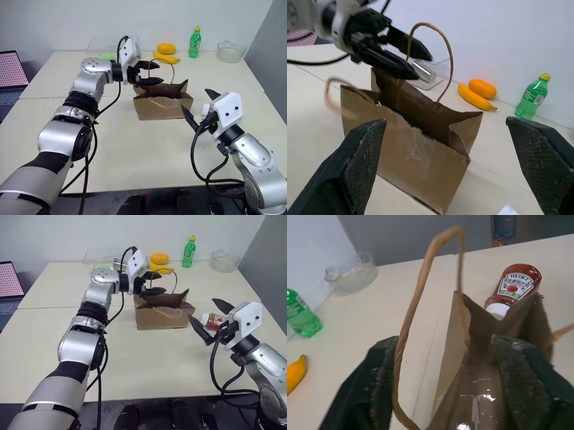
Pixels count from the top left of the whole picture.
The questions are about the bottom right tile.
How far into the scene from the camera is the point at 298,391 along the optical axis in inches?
14.38

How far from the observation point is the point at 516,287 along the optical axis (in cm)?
31.4

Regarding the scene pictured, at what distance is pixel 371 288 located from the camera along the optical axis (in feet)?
1.969

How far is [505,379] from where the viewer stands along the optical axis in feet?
0.269

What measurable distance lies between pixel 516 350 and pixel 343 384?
68 mm

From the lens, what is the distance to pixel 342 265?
0.701 metres

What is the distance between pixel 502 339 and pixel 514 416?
35mm

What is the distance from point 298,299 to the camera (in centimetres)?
45.7

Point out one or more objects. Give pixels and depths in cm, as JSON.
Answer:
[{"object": "ketchup bottle", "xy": [513, 286], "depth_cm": 31.6}]

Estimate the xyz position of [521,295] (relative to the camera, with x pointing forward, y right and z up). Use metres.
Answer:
(0.308, 0.146, 0.043)

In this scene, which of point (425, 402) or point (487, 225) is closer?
point (425, 402)

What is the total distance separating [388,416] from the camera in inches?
2.94

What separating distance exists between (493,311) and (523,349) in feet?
0.754

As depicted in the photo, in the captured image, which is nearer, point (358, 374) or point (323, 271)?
point (358, 374)

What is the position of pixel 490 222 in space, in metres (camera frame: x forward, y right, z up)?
(0.661, 0.204, 0.345)

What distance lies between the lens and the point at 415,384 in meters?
0.299

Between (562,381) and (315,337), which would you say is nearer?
(562,381)

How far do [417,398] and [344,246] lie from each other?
67.4cm
